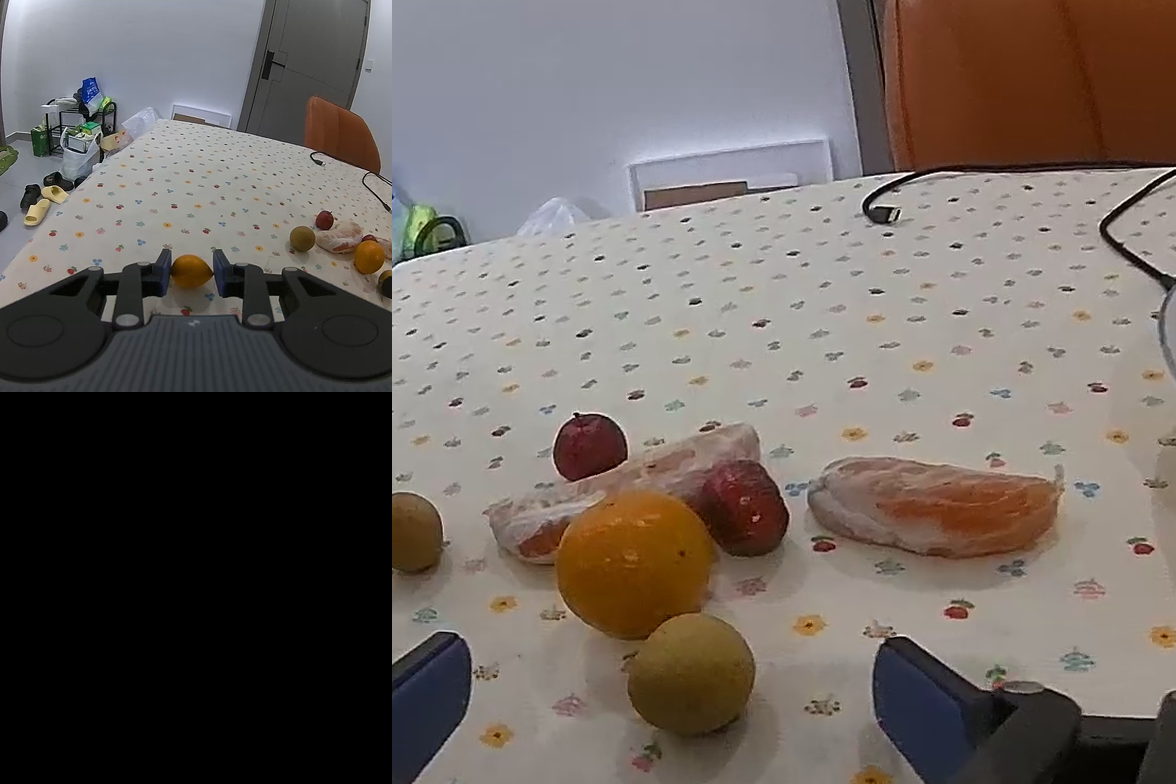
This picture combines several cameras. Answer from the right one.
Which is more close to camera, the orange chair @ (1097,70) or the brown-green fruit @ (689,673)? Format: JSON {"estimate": "brown-green fruit"}
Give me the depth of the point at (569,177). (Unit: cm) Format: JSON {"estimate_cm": 175.2}
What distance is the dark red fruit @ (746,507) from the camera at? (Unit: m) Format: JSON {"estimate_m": 0.208}
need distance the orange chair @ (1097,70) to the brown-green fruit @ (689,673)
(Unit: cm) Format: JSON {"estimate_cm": 69.2}
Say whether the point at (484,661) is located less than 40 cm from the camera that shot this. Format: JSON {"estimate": true}
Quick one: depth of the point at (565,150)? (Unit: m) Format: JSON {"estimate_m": 1.723}
